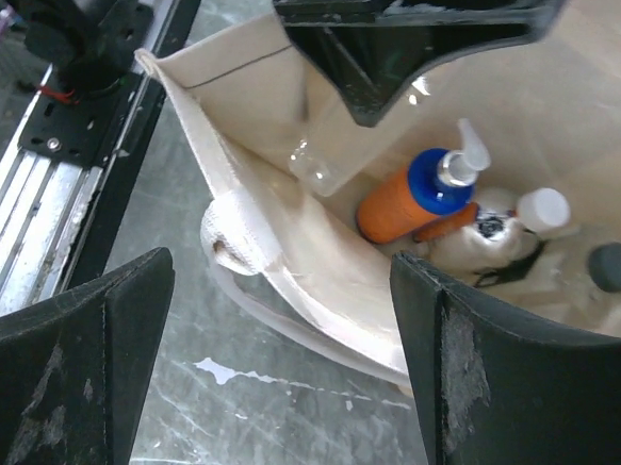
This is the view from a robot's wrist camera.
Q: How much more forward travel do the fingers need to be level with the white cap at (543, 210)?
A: Roughly 4.3 inches
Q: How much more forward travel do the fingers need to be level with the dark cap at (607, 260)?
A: Roughly 3.0 inches
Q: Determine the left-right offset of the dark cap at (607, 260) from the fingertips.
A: Right by 8.8 inches
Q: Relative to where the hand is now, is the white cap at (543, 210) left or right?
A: Right
